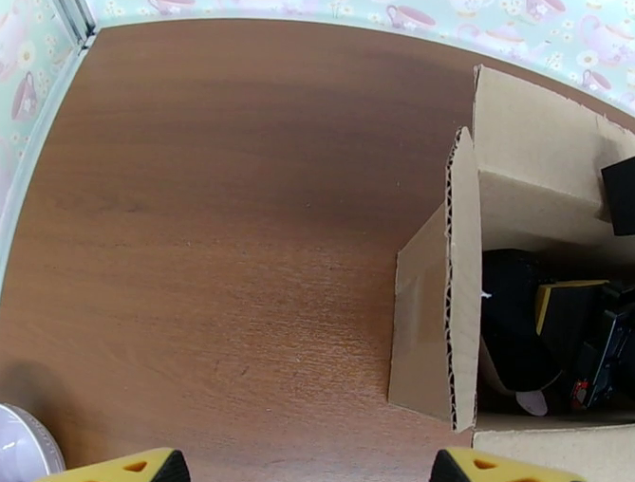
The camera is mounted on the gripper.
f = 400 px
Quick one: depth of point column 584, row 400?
174 mm
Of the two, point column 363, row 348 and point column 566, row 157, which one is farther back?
Point column 363, row 348
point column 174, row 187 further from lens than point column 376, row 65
No
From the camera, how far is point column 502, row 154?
198 mm
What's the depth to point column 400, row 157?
381 mm
